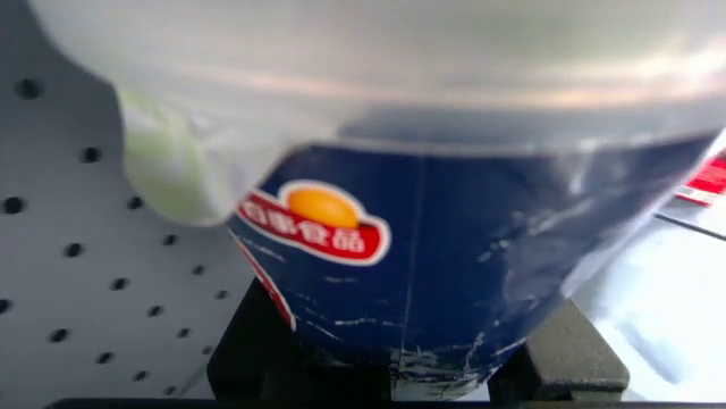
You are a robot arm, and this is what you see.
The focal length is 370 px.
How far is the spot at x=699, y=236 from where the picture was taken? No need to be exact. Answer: 29 centimeters
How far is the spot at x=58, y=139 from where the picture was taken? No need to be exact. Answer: 11 centimeters
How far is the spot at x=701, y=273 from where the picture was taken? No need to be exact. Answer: 27 centimeters
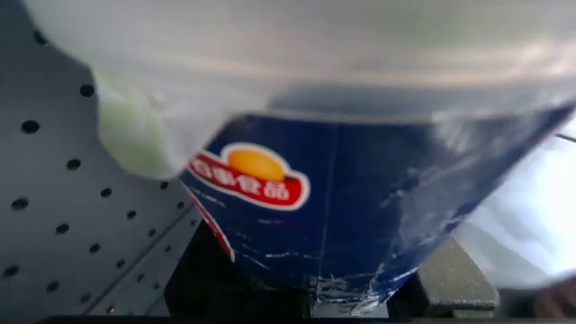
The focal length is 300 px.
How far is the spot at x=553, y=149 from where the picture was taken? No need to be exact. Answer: 29 centimeters
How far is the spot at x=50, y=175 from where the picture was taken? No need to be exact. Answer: 13 centimeters
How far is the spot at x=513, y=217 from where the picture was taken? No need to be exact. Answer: 25 centimeters
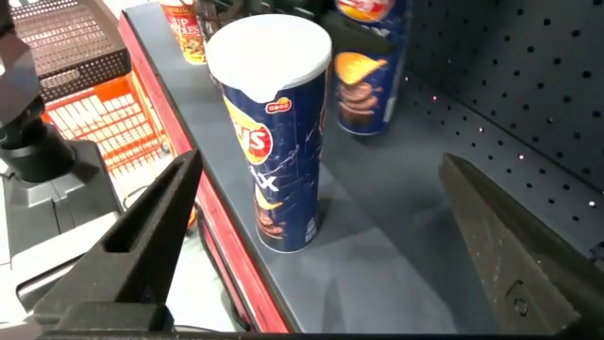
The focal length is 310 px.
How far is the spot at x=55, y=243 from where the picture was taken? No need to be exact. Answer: 43 centimeters
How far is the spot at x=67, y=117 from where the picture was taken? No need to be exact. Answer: 74 centimeters
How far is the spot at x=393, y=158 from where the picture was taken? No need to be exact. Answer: 40 centimeters
